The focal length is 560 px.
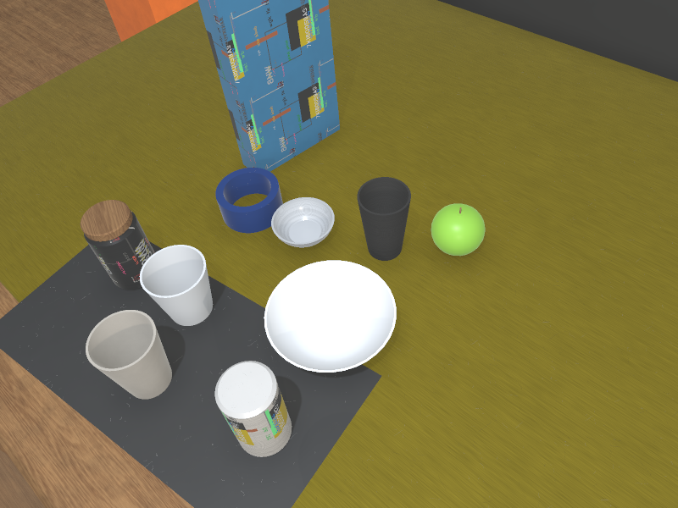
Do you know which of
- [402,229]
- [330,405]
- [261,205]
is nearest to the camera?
[330,405]

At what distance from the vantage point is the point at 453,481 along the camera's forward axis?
2.079 ft

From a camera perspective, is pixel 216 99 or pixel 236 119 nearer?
pixel 236 119

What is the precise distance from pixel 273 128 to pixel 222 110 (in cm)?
22.6

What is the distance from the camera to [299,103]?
931mm

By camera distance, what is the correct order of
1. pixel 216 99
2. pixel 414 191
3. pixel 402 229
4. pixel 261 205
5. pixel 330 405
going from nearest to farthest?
pixel 330 405 → pixel 402 229 → pixel 261 205 → pixel 414 191 → pixel 216 99

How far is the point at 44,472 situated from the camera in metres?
1.641

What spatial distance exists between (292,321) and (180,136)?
486 mm

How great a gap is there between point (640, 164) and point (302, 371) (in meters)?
0.649

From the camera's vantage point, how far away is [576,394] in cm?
68.7

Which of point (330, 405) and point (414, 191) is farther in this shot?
point (414, 191)

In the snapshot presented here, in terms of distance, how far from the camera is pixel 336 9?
1313mm

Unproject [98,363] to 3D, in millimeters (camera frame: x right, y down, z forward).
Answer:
(-285, 130, 667)

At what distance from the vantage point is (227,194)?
90.9 cm

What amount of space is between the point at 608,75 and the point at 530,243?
466 millimetres

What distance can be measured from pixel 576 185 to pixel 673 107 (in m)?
0.285

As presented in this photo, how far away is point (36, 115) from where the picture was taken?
1.137 meters

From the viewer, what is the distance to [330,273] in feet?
2.606

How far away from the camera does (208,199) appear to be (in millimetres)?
948

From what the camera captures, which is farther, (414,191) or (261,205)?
(414,191)

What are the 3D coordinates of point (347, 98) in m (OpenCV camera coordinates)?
(0.016, -0.303, 1.095)

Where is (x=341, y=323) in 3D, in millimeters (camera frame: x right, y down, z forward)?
(3, 95, 771)

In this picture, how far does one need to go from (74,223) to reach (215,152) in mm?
268
